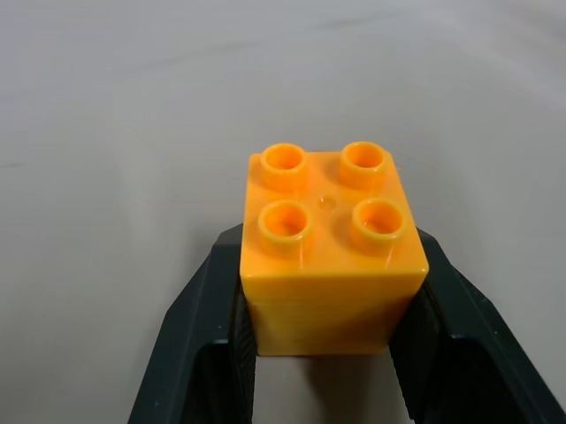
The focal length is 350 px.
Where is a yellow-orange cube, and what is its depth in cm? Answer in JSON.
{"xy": [334, 265], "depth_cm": 6.2}
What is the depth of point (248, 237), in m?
0.067
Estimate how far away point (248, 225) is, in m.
0.069
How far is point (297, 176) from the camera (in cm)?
7.2
